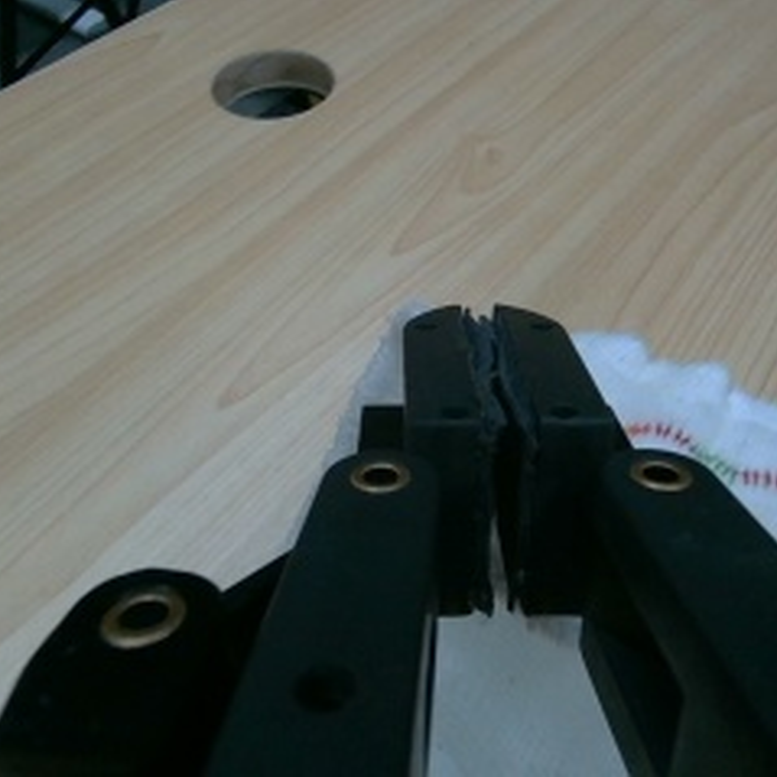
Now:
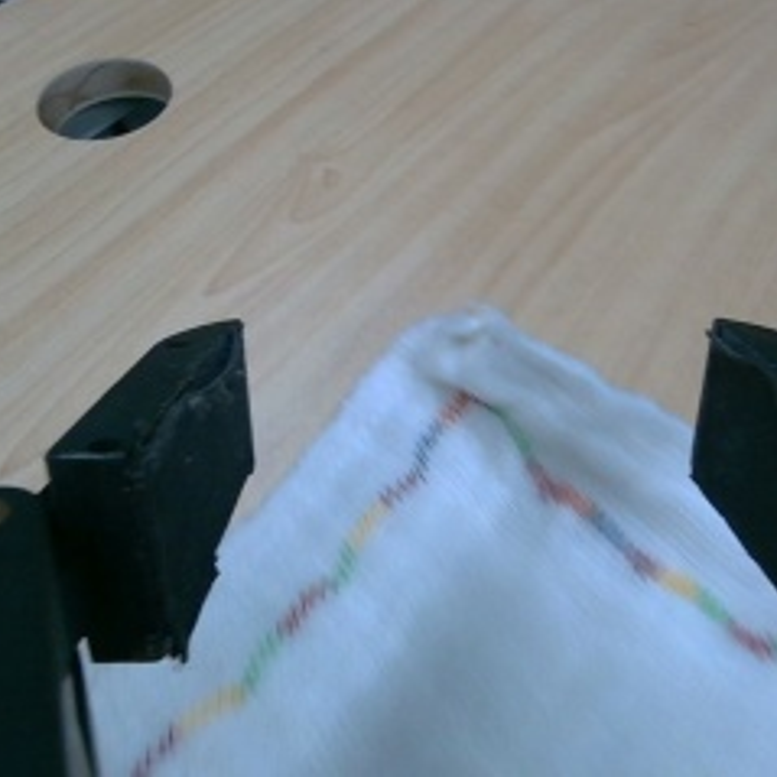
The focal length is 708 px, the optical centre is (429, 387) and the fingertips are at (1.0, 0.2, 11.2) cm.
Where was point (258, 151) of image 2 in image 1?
[423, 131]
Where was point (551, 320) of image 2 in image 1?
[719, 284]
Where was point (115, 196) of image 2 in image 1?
[295, 168]
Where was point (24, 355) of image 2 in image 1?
[228, 303]
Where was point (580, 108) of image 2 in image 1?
[721, 100]
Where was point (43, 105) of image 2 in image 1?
[215, 89]
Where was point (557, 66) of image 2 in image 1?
[694, 62]
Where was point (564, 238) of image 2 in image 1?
[721, 213]
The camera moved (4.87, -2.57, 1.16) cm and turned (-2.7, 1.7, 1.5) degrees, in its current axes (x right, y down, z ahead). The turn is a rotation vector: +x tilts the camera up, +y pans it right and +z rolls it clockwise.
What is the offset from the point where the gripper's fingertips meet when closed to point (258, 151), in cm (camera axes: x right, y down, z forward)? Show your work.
Same point in image 1: (423, 131)
Lens distortion: small
Without the rotation = (423, 131) rotated by (2.7, -1.7, -1.5) degrees = (394, 93)
Shift in x = 394 - 258 = 136 px
Pixels from centre = 394 - 429 = -35 px
Depth = (focal length × move right - pixels from centre × move ahead) / shift = (708 × 4.87 - (-35) × 1.16) / 136 = (3447.96 - (-40.6)) / 136 = 3488.56 / 136 = 25.7 cm
Right of the camera = (x - centre x) × depth / focal length = (258 - 429) × 25.7 / 708 = -6.2 cm
Down from the camera = (y - centre y) × depth / focal length = (151 - 387) × 25.7 / 708 = -8.6 cm
From the fingertips = (right, down, depth) - fingertips = (-6.2, -8.6, 25.7) - (1.0, 0.2, 11.2) = (-7.2, -8.8, 14.5) cm
Between the fingers? no
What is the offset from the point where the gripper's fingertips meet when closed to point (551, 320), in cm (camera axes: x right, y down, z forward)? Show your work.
Same point in image 1: (719, 284)
Lens distortion: small
Without the rotation = (719, 284) rotated by (2.7, -1.7, -1.5) degrees = (694, 244)
Shift in x = 694 - 551 = 143 px
Pixels from centre = 694 - 429 = 265 px
Depth = (focal length × move right - pixels from centre × move ahead) / shift = (708 × 4.87 - 265 × 1.16) / 143 = (3447.96 - 307.4) / 143 = 3140.56 / 143 = 22.0 cm
Right of the camera = (x - centre x) × depth / focal length = (551 - 429) × 22.0 / 708 = 3.8 cm
Down from the camera = (y - centre y) × depth / focal length = (320 - 387) × 22.0 / 708 = -2.1 cm
From the fingertips = (right, down, depth) - fingertips = (3.8, -2.1, 22.0) - (1.0, 0.2, 11.2) = (2.8, -2.3, 10.8) cm
Between the fingers? no
